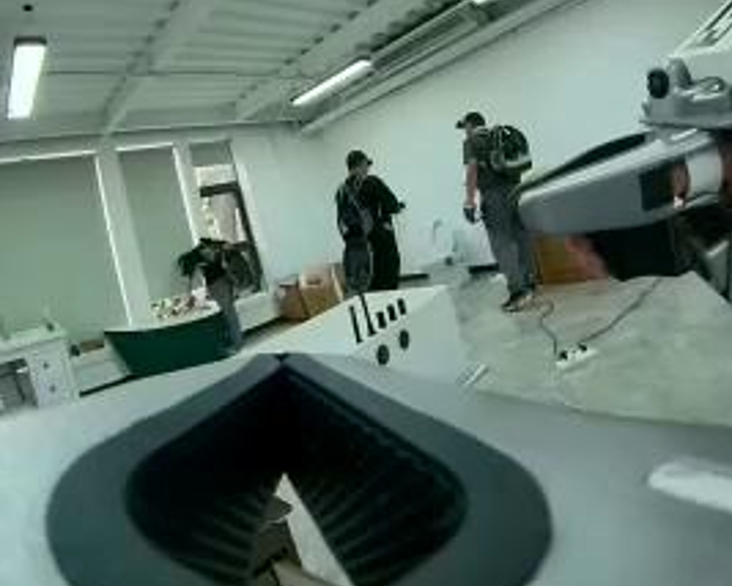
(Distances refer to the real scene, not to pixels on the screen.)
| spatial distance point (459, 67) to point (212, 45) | 2.91 m |
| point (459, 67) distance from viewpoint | 4.40 m |
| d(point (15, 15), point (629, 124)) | 5.23 m |
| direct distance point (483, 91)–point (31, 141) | 5.14 m |
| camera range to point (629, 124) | 3.67 m |
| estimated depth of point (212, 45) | 2.94 m |
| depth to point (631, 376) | 2.17 m |
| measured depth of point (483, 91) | 4.37 m |
